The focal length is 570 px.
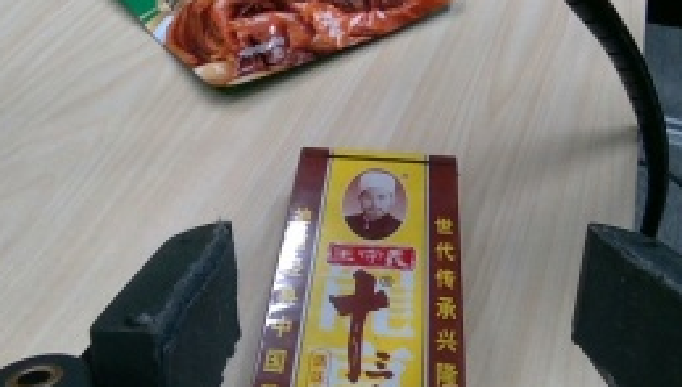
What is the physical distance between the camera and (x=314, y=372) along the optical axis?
0.154 m

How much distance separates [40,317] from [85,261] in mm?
25

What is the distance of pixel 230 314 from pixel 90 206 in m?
0.157

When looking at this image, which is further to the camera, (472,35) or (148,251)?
(472,35)

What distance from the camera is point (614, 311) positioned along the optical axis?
8.7 centimetres

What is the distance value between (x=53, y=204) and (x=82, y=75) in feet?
0.289

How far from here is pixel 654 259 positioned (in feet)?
0.269

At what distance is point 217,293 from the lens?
8.9cm

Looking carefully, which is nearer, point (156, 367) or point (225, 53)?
point (156, 367)

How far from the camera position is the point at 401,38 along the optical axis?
0.314 meters

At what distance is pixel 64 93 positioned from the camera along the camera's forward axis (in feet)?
0.915

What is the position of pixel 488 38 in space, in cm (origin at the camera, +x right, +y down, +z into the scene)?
(8.1, -8.5, 31.6)

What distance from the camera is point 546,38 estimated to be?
317 millimetres

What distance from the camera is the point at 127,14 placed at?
1.080 feet

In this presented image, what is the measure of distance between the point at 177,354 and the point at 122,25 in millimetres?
292

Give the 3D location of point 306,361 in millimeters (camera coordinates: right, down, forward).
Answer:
(-9, 47, 156)

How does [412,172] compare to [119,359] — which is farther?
[412,172]

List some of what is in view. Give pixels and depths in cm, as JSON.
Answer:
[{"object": "seasoning box", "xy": [367, 327], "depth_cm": 16.4}]
